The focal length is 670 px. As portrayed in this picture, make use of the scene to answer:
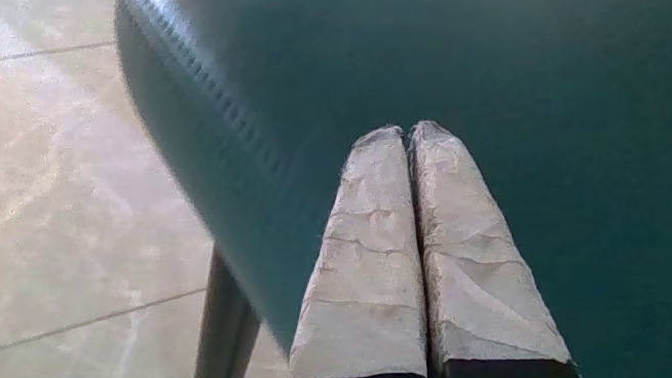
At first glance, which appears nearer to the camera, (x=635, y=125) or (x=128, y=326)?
(x=635, y=125)

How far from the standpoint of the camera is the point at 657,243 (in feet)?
0.522

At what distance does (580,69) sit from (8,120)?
1.122m

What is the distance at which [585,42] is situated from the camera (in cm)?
21.8

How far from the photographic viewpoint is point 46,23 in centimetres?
136.3

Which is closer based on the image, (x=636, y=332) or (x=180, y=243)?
(x=636, y=332)

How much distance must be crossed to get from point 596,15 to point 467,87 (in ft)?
0.230

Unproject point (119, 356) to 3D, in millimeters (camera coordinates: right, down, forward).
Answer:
(-270, 210, 838)

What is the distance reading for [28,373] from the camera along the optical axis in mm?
803

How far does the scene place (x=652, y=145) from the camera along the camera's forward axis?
18.4cm

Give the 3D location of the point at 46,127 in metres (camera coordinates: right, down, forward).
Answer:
(-0.489, -0.104, 1.132)

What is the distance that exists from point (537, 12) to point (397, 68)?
2.51 inches

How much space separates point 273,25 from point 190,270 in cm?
78.1

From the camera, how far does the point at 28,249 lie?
0.937 m

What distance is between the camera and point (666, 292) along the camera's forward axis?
14.9 centimetres

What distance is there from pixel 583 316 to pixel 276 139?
89 millimetres

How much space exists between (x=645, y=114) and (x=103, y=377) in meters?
0.765

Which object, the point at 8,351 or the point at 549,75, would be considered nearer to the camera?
the point at 549,75

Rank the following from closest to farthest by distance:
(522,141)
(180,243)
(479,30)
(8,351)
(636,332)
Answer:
(636,332) < (522,141) < (479,30) < (8,351) < (180,243)

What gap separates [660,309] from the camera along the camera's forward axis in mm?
146

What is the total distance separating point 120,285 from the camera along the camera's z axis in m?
0.916

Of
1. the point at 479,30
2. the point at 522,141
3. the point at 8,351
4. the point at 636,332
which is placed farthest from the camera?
the point at 8,351

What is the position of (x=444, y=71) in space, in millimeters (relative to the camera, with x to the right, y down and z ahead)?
(32, -35, 199)
